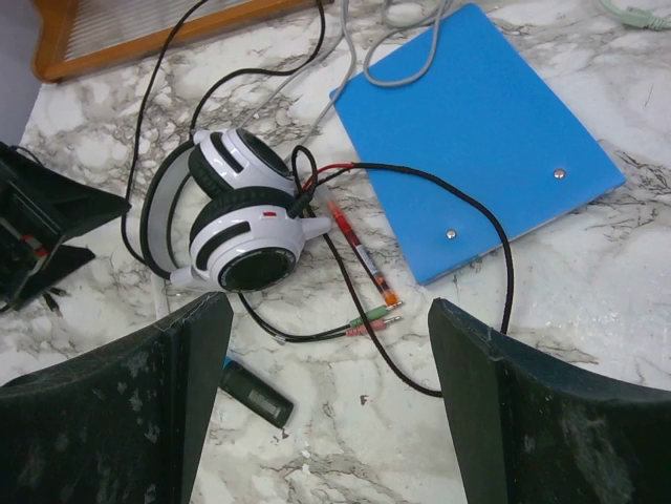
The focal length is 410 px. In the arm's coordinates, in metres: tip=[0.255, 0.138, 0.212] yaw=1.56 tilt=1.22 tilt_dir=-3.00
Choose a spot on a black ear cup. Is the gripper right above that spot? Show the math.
Black ear cup: pixel (247, 196)
Going straight down, the gripper lands at: (433, 352)
Error right in the image ≈ -0.115 m
Error up in the image ≈ 0.117 m
Image right, in the arm's axes = (cos(yaw), sin(yaw)) = (cos(1.56), sin(1.56)) = (0.011, 1.000)
Image up, in the arm's axes = (-sin(yaw), cos(yaw)) = (-1.000, 0.011)
Move = error right × image right + error up × image up = -0.115 × (0.011, 1.000) + 0.117 × (-1.000, 0.011) = (-0.118, -0.114) m
Goal = tip + move = (0.255, 0.138) + (-0.118, -0.114) = (0.137, 0.024) m
Distance to move = √((-0.118)² + (-0.114)²) = 0.164 m
Lined up (within 0.02 m)? 0.164 ≥ 0.02, so no
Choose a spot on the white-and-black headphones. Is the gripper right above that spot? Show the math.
White-and-black headphones: pixel (247, 238)
Going straight down, the gripper lands at: (433, 352)
Error right in the image ≈ -0.116 m
Error up in the image ≈ 0.084 m
Image right, in the arm's axes = (cos(yaw), sin(yaw)) = (cos(1.56), sin(1.56)) = (0.011, 1.000)
Image up, in the arm's axes = (-sin(yaw), cos(yaw)) = (-1.000, 0.011)
Move = error right × image right + error up × image up = -0.116 × (0.011, 1.000) + 0.084 × (-1.000, 0.011) = (-0.085, -0.115) m
Goal = tip + move = (0.255, 0.138) + (-0.085, -0.115) = (0.170, 0.023) m
Distance to move = √((-0.085)² + (-0.115)²) = 0.143 m
Lined up (within 0.02 m)? 0.143 ≥ 0.02, so no
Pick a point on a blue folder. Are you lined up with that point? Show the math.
Blue folder: pixel (478, 123)
Going straight down, the gripper lands at: (433, 352)
Error right in the image ≈ 0.057 m
Error up in the image ≈ 0.181 m
Image right, in the arm's axes = (cos(yaw), sin(yaw)) = (cos(1.56), sin(1.56)) = (0.011, 1.000)
Image up, in the arm's axes = (-sin(yaw), cos(yaw)) = (-1.000, 0.011)
Move = error right × image right + error up × image up = 0.057 × (0.011, 1.000) + 0.181 × (-1.000, 0.011) = (-0.180, 0.059) m
Goal = tip + move = (0.255, 0.138) + (-0.180, 0.059) = (0.075, 0.197) m
Distance to move = √((-0.180)² + 0.059²) = 0.189 m
Lined up (within 0.02 m)? 0.189 ≥ 0.02, so no
